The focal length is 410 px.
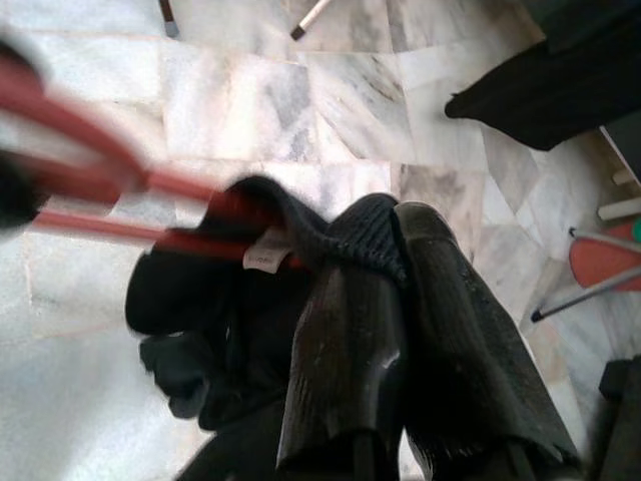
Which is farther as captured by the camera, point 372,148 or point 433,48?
point 433,48

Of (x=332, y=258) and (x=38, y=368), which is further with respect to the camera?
(x=38, y=368)

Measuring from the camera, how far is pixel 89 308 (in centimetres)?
70.8

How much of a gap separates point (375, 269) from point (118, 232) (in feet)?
0.37

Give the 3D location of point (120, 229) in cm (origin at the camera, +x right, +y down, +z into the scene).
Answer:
(-7.1, -0.3, 14.3)

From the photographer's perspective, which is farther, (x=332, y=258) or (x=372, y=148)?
(x=372, y=148)

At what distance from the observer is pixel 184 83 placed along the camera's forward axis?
861 mm

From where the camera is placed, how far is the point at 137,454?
69.5 cm

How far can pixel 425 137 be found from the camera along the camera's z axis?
1170mm

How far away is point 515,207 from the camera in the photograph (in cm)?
130.3

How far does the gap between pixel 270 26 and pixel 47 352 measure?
0.84 m

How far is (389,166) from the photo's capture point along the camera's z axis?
1.08 metres

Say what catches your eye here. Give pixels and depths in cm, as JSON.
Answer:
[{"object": "small white label", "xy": [263, 262], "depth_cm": 13.1}]

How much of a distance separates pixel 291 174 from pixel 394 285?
0.89m

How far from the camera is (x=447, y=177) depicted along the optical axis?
1.18 meters

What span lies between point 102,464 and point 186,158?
563 millimetres

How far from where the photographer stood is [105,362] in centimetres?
70.4

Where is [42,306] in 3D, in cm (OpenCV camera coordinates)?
(-46.8, 11.4, 67.8)
